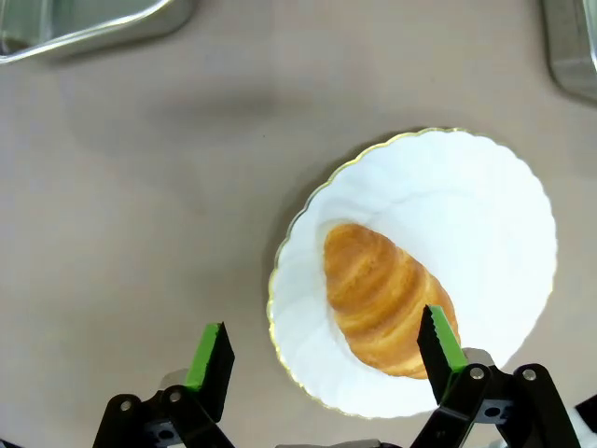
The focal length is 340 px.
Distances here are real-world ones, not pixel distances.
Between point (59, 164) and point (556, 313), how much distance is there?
0.43 meters

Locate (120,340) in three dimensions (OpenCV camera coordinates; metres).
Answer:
(-0.132, 0.082, 0.218)

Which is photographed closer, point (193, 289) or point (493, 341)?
point (193, 289)

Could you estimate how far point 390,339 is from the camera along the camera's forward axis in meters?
0.18

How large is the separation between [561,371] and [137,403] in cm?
42.4

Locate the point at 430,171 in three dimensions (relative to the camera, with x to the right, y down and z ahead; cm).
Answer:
(7.8, -3.4, 18.7)

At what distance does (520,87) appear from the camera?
0.19 meters

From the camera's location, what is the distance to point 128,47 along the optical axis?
161 millimetres

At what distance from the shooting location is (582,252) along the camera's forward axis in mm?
234

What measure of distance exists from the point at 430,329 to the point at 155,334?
0.18 m

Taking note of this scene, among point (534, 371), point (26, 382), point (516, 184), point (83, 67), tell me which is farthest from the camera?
point (26, 382)

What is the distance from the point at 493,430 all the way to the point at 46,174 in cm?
49.7

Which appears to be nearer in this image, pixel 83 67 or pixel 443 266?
pixel 83 67

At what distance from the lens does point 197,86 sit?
0.17 m

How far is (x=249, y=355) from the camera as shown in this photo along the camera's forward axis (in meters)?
0.23

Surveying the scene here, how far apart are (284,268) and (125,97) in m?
0.14

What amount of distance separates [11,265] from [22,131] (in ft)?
0.34

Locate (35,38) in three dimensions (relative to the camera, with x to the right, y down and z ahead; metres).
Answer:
(-0.173, -0.125, 0.147)

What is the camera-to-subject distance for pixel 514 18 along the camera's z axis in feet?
0.56

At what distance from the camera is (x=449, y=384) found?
0.310 ft

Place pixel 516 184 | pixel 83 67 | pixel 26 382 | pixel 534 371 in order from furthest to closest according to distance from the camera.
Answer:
pixel 26 382, pixel 516 184, pixel 83 67, pixel 534 371

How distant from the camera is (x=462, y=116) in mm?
190

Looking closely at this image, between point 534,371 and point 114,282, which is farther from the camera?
point 114,282
